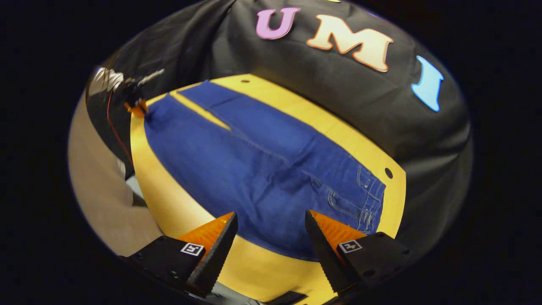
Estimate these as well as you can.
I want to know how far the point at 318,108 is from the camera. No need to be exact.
606 mm, roughly.
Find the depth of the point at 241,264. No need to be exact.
Its depth is about 175 mm.
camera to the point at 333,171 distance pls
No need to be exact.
It's 341 mm away.
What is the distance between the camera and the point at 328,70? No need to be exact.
475 mm from the camera.
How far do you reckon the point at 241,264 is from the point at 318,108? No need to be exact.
Best guess: 730 mm.
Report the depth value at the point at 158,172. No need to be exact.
Somewhere near 244 mm.
